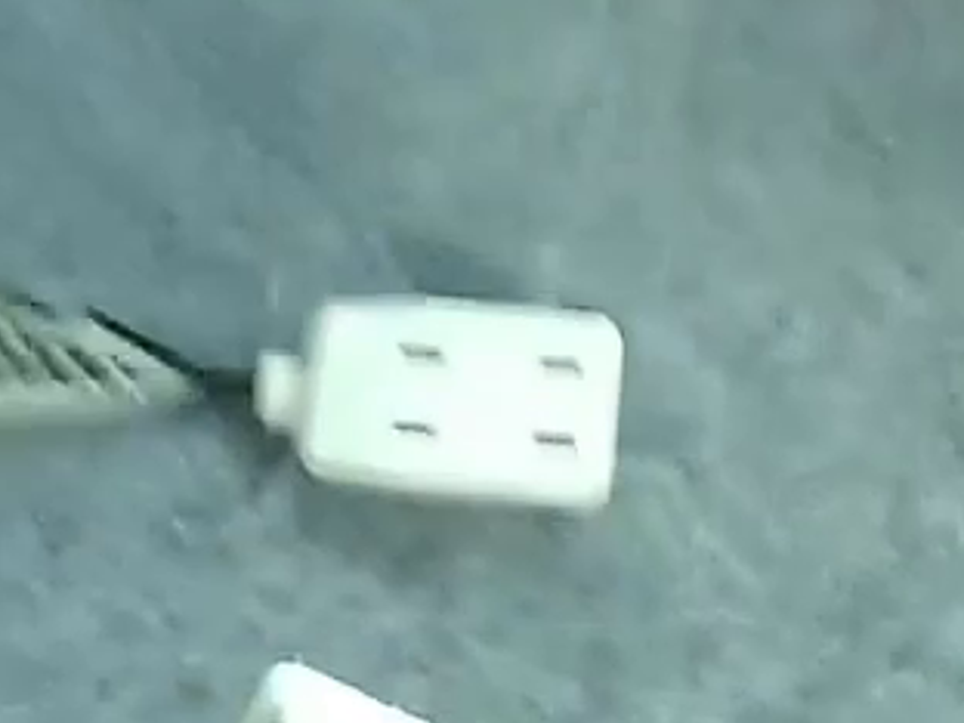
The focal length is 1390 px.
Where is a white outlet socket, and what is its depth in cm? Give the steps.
Position in the image: (443, 400)
Edge pixels: (261, 385), (619, 413)
Size in pixels = √((619 − 261)² + (413 − 385)²) = 359 px
True size ≈ 5.7 cm
Depth = focal length × true size / size in pixels = 1390 × 5.7 / 359 = 22.1 cm
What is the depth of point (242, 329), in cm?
22.6
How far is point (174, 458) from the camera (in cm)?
22.3
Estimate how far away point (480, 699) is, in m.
0.227
